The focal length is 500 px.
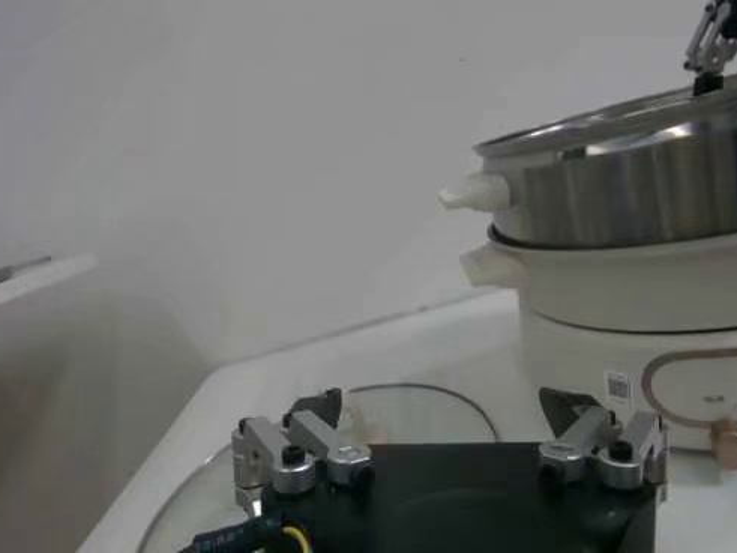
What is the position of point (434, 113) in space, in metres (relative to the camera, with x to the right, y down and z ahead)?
(0.091, -0.221, 0.672)

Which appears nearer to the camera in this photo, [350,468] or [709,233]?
[350,468]

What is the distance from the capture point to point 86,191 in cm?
71.8

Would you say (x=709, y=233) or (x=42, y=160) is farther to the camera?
(x=42, y=160)

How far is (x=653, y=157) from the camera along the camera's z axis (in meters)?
0.25

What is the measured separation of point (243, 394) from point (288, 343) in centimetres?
14.3

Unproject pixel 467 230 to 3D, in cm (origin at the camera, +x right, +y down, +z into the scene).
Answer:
(14.5, -6.6, 70.9)

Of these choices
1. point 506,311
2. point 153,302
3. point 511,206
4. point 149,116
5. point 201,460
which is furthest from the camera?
point 153,302

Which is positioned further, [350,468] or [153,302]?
[153,302]

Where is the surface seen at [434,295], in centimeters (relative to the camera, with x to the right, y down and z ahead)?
(10.0, 2.8, 73.5)

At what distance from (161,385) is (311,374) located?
0.30m

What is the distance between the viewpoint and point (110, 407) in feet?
2.60

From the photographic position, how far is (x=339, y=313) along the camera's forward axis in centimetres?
74.6

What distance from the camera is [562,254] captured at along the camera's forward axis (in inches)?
11.88

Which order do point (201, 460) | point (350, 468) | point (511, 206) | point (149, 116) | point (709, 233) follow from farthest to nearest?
point (149, 116) > point (201, 460) > point (511, 206) > point (709, 233) > point (350, 468)

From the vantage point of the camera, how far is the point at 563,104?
660mm

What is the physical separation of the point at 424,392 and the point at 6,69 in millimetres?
677

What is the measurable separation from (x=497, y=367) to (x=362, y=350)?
207 millimetres

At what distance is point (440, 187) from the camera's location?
0.69 metres

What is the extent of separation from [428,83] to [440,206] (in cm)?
16.5

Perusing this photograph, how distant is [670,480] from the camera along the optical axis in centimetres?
28.8

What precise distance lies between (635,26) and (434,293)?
45.3 centimetres

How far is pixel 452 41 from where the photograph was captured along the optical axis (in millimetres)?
648
